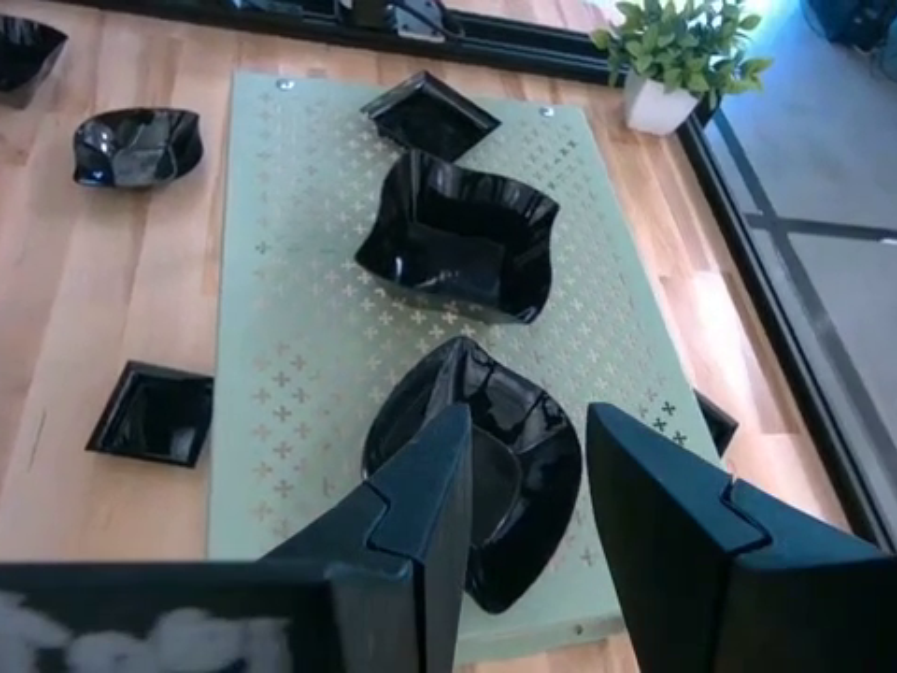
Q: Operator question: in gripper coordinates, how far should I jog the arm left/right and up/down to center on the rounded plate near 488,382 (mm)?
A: left: 9mm, down: 54mm
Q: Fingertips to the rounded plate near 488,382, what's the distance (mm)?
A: 149mm
